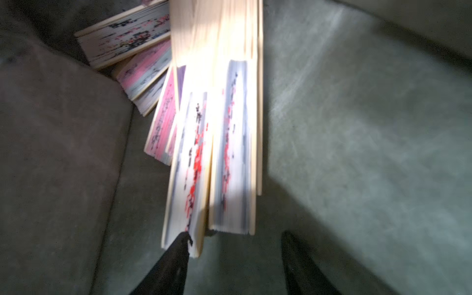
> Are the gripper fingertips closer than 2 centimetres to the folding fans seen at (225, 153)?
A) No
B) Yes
A)
